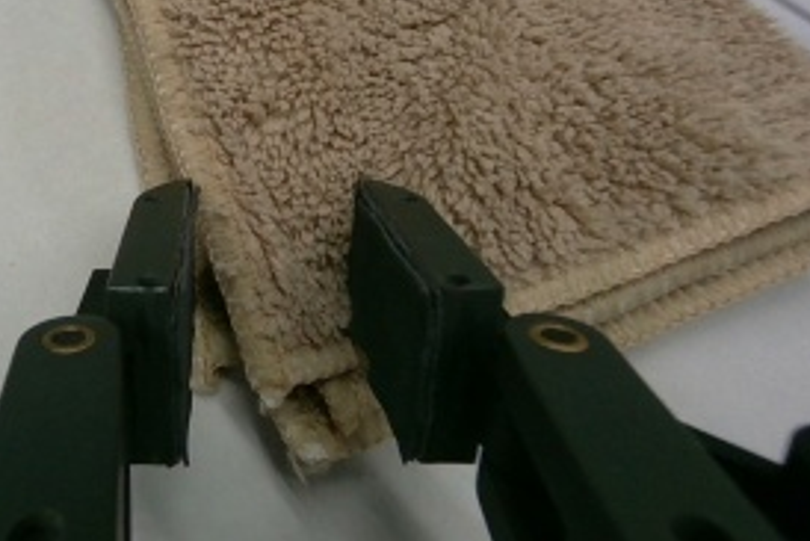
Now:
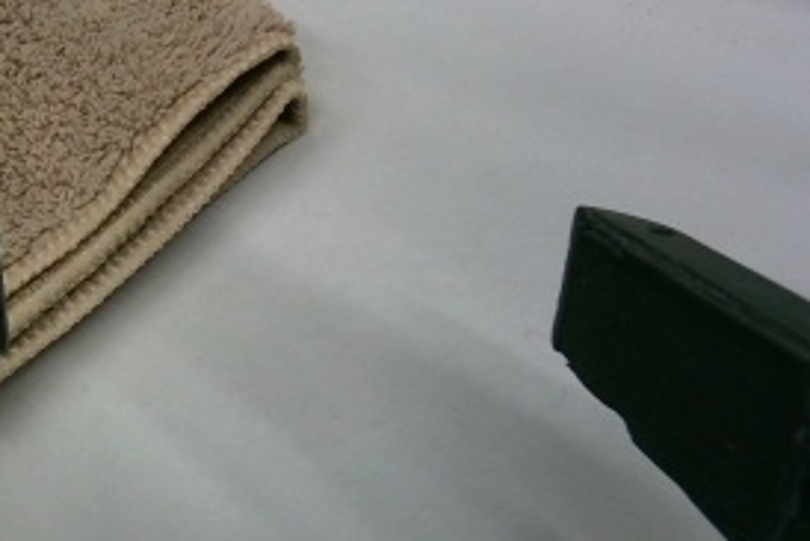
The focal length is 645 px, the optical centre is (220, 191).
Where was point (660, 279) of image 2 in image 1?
on the gripper
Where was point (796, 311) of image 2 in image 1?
on the gripper
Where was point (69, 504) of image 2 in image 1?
out of view
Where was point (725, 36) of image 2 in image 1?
out of view
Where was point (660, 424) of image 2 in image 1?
on the gripper
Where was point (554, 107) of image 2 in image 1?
out of view
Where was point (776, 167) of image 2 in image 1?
out of view
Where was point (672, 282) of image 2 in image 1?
on the gripper
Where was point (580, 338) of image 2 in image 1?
on the gripper
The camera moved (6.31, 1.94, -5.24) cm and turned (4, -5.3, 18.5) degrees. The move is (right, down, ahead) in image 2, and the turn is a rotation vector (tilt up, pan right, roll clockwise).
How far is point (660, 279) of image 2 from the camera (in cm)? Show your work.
Match in image 1: it moves with the camera, so can't triangulate
Depth ≈ 7.3 cm
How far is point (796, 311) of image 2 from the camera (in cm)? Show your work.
Match in image 1: it moves with the camera, so can't triangulate
Depth ≈ 6.3 cm
